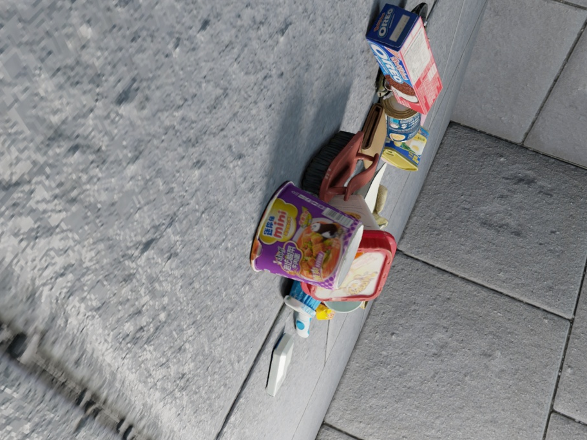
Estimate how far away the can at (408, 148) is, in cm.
119.1
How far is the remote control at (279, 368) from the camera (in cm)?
100.6
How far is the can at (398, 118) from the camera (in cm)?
107.2
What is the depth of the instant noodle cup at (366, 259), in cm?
79.6
